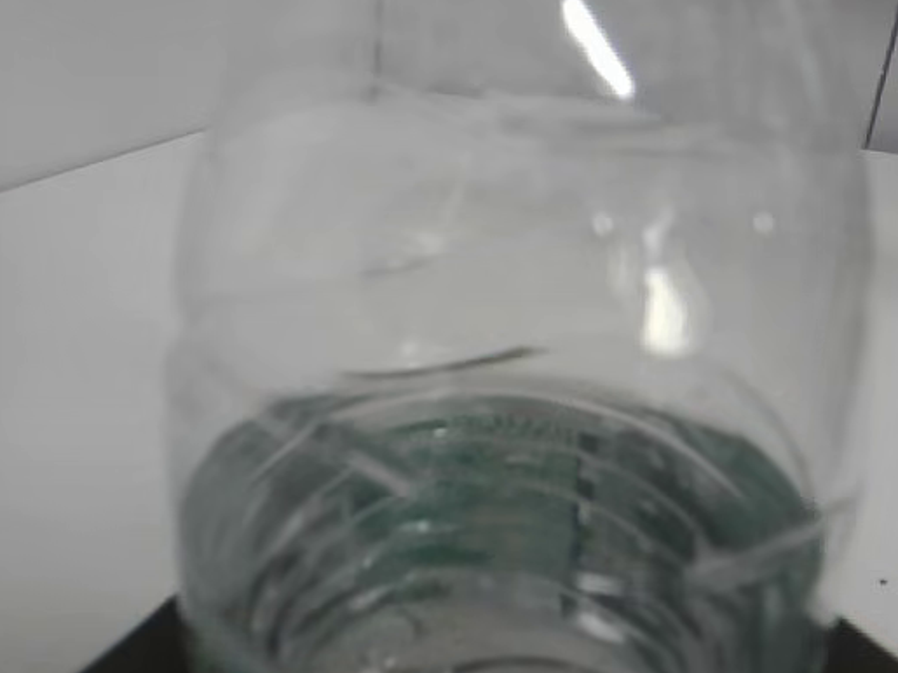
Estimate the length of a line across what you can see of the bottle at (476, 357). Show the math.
Real span ≈ 25.4 cm
Edge pixels: (171, 357), (860, 357)
Apparent span = 860 − 171 = 689 px
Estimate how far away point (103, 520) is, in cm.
21.9
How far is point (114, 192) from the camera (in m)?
0.441
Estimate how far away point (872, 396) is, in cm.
30.1
